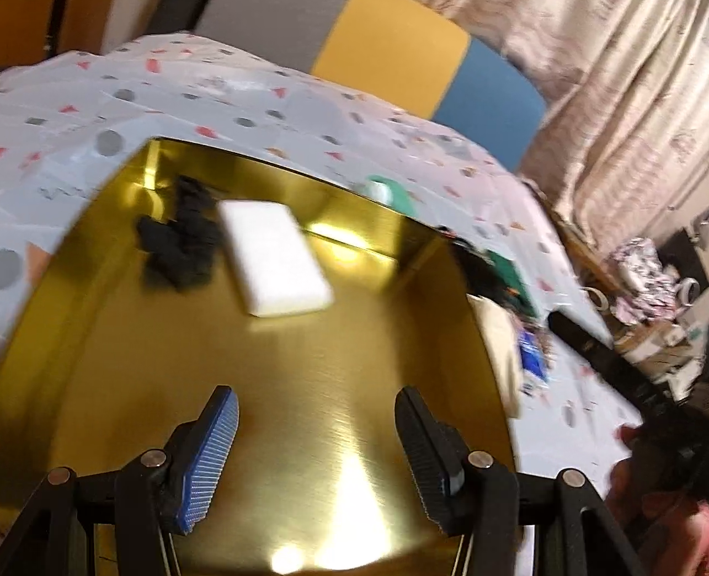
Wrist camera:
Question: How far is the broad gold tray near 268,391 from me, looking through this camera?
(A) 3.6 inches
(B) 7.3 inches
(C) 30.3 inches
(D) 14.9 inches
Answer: B

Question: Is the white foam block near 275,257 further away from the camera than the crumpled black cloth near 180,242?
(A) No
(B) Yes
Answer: B

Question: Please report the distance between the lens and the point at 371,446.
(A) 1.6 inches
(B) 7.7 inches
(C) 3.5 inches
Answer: B

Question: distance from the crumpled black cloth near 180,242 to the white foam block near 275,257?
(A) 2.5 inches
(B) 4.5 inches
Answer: A

